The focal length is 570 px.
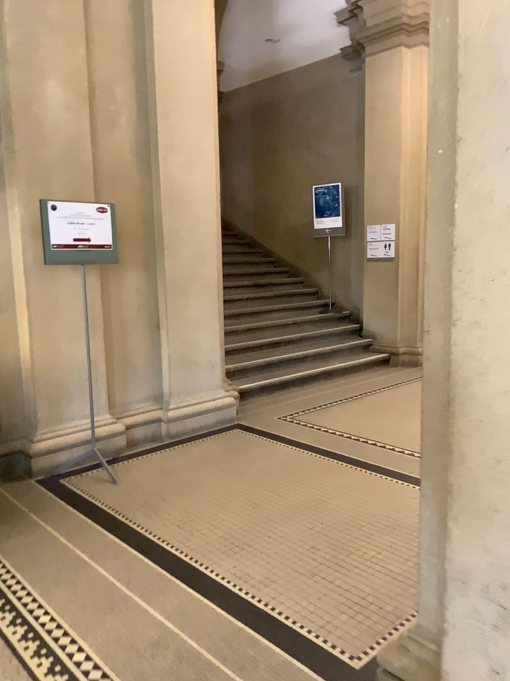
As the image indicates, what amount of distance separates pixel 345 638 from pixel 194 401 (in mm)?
2840

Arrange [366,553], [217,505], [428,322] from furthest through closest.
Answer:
[217,505], [366,553], [428,322]

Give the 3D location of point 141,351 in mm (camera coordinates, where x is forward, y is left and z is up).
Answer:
(4523, 917, -100)

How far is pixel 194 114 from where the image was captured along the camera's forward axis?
177 inches

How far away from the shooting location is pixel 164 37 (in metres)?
4.32

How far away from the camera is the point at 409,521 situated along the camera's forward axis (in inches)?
120

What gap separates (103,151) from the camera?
13.5 ft

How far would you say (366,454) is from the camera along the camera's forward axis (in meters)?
4.11

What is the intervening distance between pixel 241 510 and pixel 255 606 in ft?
2.98

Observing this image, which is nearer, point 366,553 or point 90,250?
point 366,553

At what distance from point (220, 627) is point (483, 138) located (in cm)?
195

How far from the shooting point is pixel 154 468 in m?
3.93

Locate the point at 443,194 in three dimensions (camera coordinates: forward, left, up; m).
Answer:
(1.50, -0.50, 0.38)

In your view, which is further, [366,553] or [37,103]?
[37,103]

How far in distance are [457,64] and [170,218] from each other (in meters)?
3.38

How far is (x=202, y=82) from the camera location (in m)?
4.46

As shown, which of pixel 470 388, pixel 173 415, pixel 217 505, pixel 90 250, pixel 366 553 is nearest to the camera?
pixel 470 388

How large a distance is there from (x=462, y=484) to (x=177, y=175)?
12.1 feet

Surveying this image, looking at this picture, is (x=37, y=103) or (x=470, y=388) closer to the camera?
(x=470, y=388)

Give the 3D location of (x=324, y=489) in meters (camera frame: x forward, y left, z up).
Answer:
(3.52, -0.42, -0.93)

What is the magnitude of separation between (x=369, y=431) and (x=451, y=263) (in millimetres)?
3387

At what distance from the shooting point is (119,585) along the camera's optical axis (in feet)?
8.27

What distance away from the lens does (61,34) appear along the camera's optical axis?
3.77 meters
